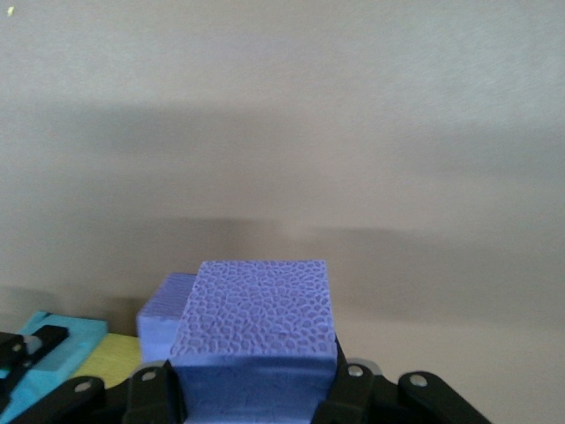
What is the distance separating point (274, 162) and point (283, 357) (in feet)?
0.504

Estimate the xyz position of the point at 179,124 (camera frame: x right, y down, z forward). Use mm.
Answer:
(-73, -62, 237)

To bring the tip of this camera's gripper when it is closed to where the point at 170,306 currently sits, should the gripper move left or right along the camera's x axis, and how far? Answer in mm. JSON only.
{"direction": "left", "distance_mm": 66}

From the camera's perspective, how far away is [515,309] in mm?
263

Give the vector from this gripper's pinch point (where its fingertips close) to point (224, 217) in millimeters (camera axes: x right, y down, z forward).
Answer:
(-34, -57, 92)

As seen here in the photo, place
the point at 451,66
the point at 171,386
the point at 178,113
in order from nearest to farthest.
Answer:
the point at 171,386 → the point at 451,66 → the point at 178,113

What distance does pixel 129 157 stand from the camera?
24.8cm

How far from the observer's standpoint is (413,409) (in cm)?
9.7

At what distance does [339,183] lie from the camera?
9.51 inches

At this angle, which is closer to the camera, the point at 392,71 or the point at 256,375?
the point at 256,375

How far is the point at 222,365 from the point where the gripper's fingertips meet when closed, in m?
0.054

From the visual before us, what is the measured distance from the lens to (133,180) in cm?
25.3

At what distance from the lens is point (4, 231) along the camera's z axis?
0.907 ft

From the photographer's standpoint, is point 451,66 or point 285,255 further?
point 285,255

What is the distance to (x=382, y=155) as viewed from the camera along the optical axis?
0.766 ft

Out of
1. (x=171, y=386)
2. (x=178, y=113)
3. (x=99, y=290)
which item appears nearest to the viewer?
(x=171, y=386)

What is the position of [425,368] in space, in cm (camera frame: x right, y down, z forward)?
(11.9, 13.1, 28.6)

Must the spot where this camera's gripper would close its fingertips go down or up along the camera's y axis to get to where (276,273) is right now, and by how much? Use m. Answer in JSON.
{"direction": "up", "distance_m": 0.033}

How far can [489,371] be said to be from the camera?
28.2cm

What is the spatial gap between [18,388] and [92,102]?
0.690 feet

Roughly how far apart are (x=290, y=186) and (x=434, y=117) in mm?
107

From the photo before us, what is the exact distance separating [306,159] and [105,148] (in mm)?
146

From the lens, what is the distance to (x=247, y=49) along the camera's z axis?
0.219 meters

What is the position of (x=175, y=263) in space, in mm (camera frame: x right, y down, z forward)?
(-87, 40, 272)

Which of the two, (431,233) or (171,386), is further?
(431,233)

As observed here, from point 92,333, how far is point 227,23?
26.1cm

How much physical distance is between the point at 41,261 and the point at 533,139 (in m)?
0.382
